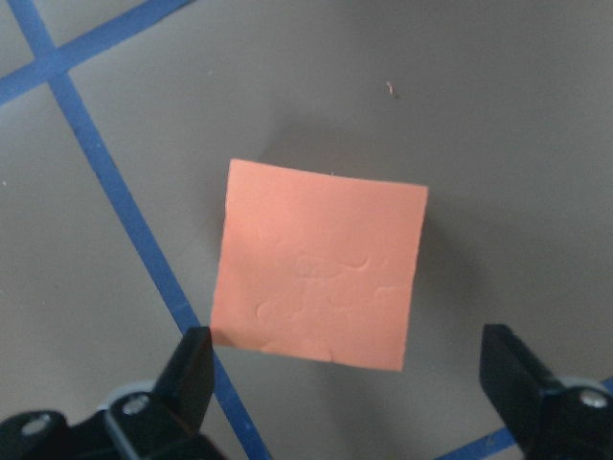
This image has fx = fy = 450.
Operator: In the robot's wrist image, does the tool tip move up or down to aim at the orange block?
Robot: up
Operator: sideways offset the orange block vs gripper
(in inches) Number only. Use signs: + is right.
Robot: -0.4
